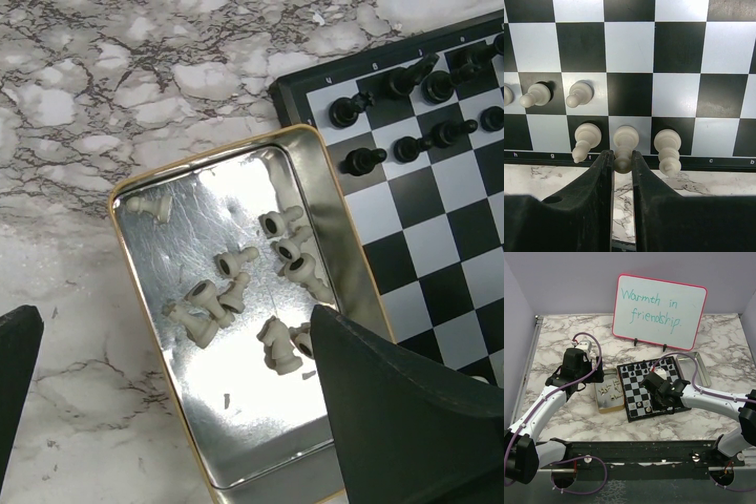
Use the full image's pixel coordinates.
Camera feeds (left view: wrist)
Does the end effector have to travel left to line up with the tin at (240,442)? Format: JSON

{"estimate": false}

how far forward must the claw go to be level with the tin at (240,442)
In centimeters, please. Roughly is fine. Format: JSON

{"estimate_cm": 1}

